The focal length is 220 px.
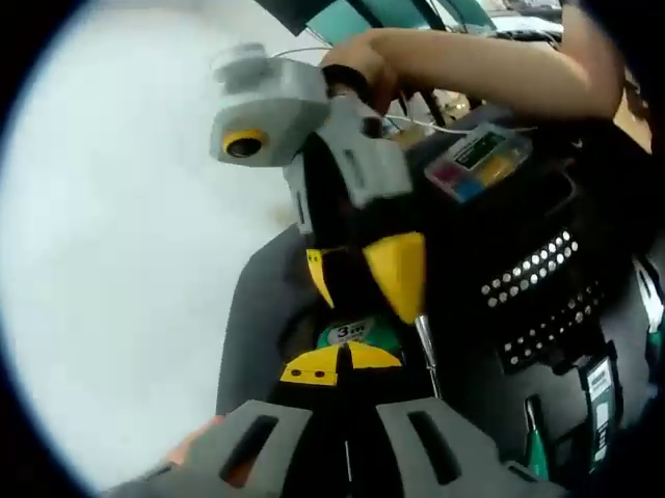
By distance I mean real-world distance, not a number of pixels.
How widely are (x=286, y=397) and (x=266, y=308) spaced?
233mm

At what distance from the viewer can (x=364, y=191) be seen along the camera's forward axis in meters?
0.115

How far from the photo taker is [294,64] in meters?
0.098

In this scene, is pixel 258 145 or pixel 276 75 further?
pixel 258 145

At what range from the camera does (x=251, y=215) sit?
1.813 ft

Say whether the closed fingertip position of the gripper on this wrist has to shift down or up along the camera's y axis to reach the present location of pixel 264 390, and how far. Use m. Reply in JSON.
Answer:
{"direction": "down", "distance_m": 0.104}

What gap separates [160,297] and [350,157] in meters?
0.358

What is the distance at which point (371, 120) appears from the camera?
0.353 ft

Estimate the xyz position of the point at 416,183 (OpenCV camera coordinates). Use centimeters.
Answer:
(8.6, -7.2, 22.2)

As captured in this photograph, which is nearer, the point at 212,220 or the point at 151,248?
the point at 151,248

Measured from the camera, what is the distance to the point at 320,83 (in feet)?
0.353

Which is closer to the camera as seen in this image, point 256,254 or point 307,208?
point 307,208

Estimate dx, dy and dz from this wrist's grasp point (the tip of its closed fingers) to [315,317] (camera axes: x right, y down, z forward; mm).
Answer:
(-19, 16, 80)

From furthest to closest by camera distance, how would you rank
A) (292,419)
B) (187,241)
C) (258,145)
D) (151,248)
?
(187,241) > (151,248) > (258,145) > (292,419)

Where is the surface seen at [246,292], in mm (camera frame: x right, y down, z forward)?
(-155, 73, 349)

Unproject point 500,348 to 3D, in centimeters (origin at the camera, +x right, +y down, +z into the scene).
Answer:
(8.8, 5.3, 8.5)

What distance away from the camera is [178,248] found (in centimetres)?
33.3

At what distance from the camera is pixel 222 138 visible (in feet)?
0.342

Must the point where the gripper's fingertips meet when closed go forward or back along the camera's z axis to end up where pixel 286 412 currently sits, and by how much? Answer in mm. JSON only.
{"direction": "back", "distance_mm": 72}

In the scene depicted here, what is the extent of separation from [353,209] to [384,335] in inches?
3.20

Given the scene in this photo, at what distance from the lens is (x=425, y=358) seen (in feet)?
0.363

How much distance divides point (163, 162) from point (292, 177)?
0.421 meters

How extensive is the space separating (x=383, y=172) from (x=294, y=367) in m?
0.102

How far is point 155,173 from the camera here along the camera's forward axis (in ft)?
1.067

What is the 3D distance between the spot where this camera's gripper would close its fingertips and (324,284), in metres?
0.041

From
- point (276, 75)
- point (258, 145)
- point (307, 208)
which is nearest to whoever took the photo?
point (276, 75)

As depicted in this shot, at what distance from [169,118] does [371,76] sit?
579 millimetres
